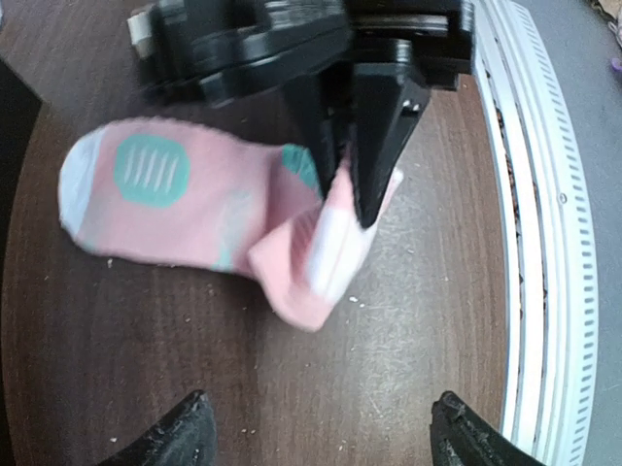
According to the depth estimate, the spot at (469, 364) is 213 mm from the camera.
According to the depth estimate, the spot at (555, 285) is 235 mm from the camera.
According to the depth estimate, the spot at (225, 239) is 192 mm from the camera.
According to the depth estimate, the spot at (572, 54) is 303 mm from the camera.
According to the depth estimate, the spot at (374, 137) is 124 mm from the camera.
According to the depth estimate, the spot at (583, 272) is 241 mm from the camera.
